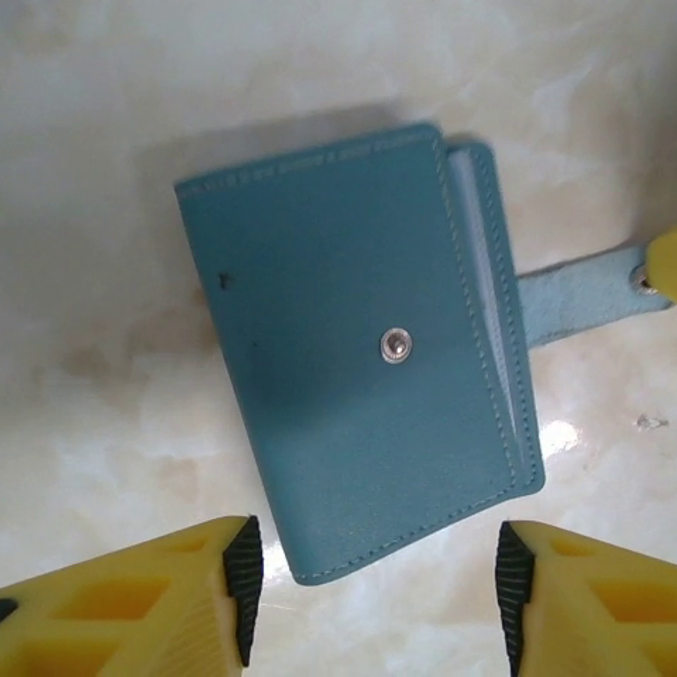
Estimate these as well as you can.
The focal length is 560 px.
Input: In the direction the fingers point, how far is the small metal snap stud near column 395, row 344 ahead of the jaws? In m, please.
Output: 0.055 meters
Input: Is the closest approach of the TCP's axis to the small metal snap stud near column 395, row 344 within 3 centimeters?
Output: Yes
